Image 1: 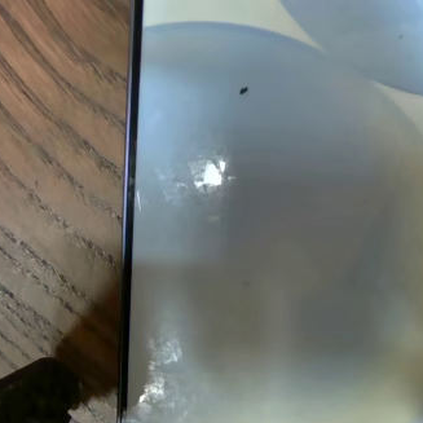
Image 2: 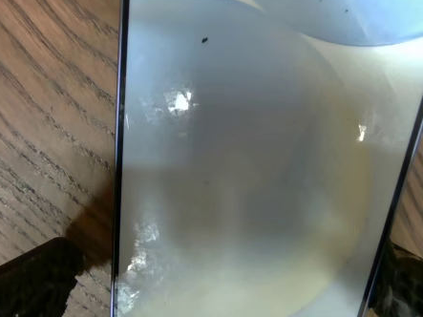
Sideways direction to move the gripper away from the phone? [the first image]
left

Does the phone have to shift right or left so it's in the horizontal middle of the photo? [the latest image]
left

